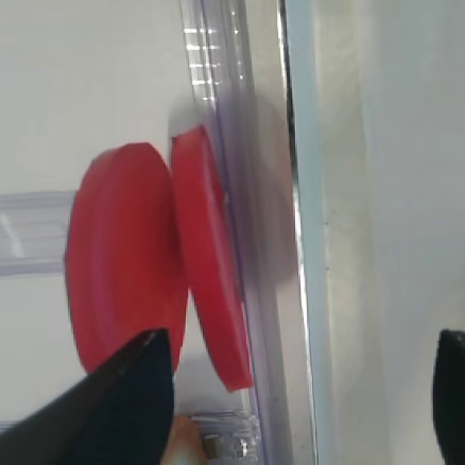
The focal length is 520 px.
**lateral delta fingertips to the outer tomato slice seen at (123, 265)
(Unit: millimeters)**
I'd say 47 mm to the left.

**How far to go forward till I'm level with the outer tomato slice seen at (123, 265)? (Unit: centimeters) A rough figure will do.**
2 cm in the pointing direction.

